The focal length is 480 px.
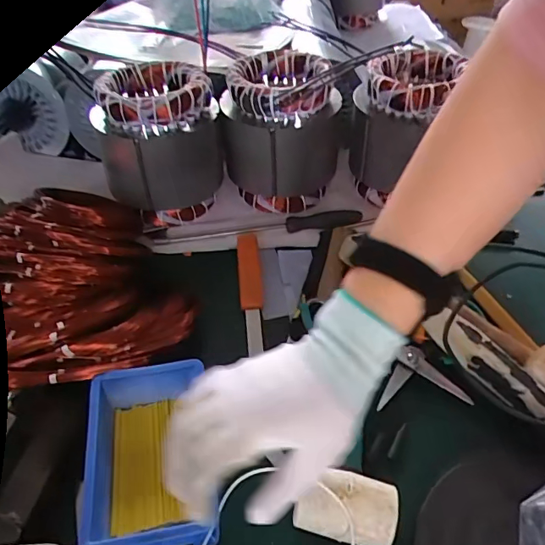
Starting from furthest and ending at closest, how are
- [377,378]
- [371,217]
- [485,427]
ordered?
[371,217], [485,427], [377,378]

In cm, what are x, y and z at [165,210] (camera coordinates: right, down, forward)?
(-14.2, -8.2, 63.0)

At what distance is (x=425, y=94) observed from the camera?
55.4 cm

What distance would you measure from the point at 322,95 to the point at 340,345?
1.244 feet

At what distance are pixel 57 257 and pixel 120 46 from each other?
0.436 metres

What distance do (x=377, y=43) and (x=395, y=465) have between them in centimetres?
129.5

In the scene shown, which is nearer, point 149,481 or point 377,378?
point 377,378

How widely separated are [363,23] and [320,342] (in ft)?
4.033

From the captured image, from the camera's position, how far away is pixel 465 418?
44.8 centimetres

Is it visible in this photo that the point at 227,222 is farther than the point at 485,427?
Yes

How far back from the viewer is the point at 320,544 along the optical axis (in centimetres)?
36.5

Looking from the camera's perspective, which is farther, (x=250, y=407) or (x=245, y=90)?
(x=245, y=90)

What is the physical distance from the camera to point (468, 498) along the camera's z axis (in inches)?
15.34

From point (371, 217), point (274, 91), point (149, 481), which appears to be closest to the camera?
point (149, 481)

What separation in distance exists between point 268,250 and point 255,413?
1.157 ft

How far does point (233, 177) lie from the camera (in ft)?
2.133

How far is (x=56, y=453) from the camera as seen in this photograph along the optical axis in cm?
42.1

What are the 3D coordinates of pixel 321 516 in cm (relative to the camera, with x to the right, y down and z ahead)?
(3.6, 18.1, 35.3)

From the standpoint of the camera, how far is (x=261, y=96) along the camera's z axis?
1.850ft

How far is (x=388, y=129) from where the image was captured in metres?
0.604

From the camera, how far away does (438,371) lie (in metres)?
0.474

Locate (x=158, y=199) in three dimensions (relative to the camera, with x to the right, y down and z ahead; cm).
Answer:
(-14.7, -9.5, 61.6)
